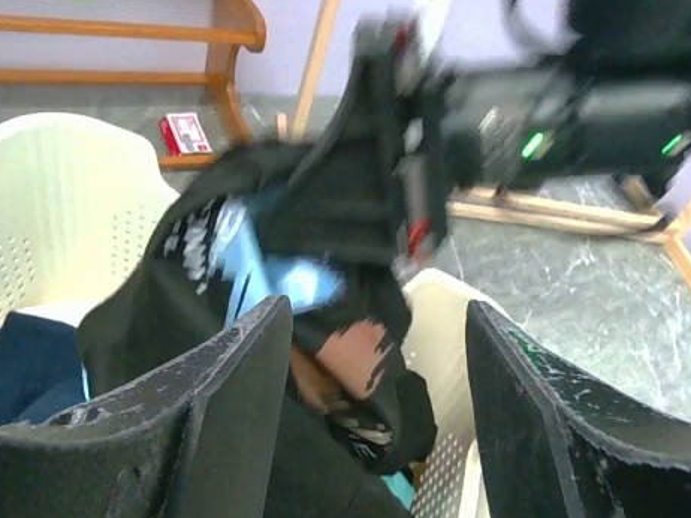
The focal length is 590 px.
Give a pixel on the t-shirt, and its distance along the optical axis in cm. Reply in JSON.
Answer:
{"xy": [341, 196], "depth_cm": 27.2}

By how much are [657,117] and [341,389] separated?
19.0 centimetres

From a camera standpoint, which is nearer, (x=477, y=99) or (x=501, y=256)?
(x=477, y=99)

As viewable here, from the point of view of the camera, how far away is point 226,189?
26.8cm

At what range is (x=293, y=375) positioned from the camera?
0.298 metres

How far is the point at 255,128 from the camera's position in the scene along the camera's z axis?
786mm

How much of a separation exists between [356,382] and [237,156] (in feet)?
0.408

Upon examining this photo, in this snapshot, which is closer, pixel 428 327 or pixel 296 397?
pixel 296 397

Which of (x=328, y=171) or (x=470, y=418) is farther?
(x=470, y=418)

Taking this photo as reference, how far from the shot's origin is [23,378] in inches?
15.92

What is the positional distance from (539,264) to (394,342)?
1.636 ft

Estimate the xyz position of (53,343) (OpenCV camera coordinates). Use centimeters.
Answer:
(-20.5, 5.9, 42.6)

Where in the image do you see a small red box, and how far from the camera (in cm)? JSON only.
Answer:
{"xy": [183, 135], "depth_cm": 69.7}

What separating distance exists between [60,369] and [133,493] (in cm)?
39.1

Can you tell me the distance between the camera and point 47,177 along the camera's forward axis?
41.7 centimetres

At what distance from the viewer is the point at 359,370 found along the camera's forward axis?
0.291m

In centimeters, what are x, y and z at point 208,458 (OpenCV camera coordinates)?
(-2.1, 3.0, 9.1)

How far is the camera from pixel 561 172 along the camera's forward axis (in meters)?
0.249

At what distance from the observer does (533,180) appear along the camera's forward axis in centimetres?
25.4
